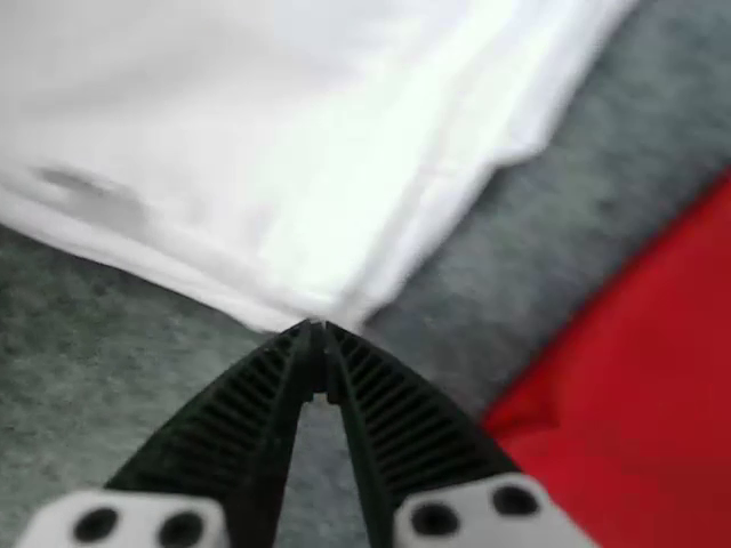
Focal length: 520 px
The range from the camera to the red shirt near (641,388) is 14 cm.
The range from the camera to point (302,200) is 14 cm.
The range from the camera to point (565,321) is 15 cm.
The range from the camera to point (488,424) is 15 cm.
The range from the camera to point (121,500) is 8 cm.
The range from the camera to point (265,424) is 10 cm.
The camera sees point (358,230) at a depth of 14 cm.
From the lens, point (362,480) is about 10 cm away.
